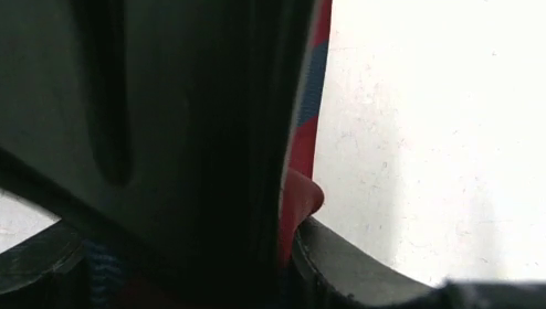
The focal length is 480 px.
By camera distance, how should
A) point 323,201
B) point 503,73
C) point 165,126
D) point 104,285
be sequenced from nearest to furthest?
point 165,126
point 104,285
point 323,201
point 503,73

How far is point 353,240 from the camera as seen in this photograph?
15.7 centimetres

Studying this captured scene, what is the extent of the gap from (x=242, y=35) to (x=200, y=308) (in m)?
0.057

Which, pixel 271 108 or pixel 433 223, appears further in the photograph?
pixel 433 223

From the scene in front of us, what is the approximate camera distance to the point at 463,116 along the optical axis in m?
0.173

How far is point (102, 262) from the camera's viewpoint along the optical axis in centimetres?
8.7

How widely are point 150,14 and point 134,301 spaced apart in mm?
62

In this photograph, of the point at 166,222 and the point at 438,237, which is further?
the point at 438,237

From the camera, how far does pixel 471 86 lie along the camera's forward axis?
6.94 inches

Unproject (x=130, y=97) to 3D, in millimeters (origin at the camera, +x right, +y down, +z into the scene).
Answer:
(-18, -7, 59)

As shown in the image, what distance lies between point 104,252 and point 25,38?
4.7cm

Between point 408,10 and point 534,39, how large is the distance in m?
0.047

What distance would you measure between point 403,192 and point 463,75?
50mm

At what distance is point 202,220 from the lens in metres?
0.075

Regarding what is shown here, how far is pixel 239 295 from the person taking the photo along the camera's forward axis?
3.60 inches

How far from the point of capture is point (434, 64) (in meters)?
0.177

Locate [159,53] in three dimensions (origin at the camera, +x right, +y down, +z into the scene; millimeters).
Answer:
(-14, -12, 57)

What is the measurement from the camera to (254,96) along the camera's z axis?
0.208ft

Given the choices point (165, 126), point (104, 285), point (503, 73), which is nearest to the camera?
point (165, 126)

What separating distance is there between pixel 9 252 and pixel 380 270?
65mm

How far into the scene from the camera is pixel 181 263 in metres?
0.079

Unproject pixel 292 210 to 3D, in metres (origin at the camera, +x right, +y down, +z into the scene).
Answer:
(0.004, 0.013, 0.114)

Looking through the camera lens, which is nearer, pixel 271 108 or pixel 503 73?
pixel 271 108
